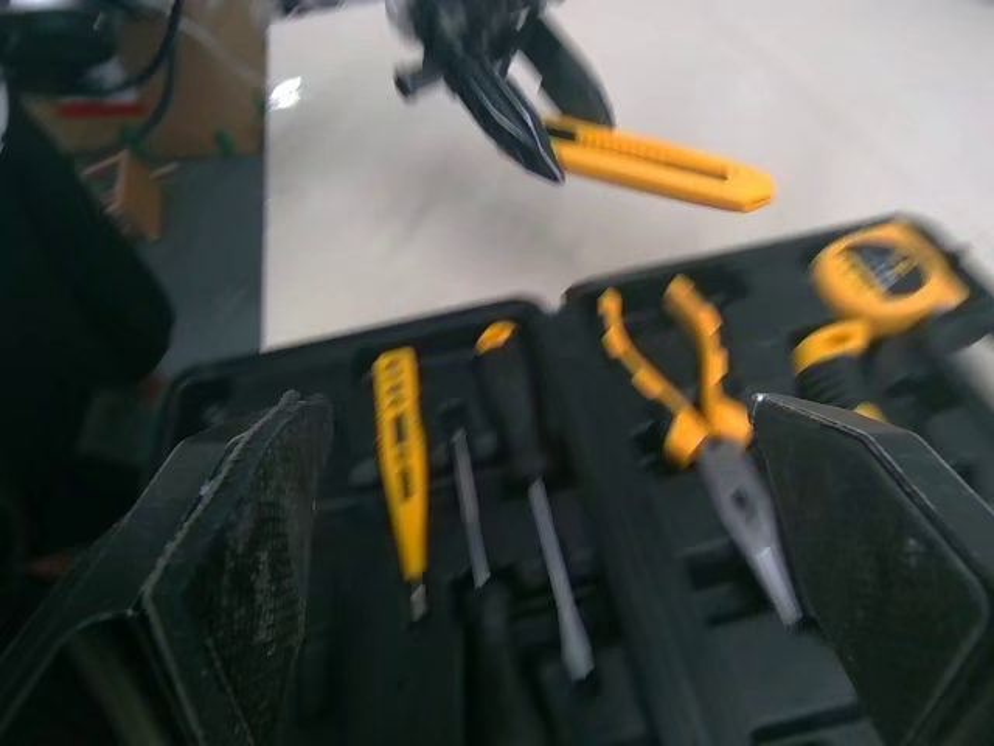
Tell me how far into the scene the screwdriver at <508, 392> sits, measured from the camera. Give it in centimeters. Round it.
Roughly 26 centimeters from the viewpoint.
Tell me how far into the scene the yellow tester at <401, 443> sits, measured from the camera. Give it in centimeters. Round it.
Roughly 25 centimeters from the viewpoint.
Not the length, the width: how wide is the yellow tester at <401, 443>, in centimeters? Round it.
Approximately 2 centimeters.
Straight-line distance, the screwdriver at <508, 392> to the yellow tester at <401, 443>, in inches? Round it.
~2 inches
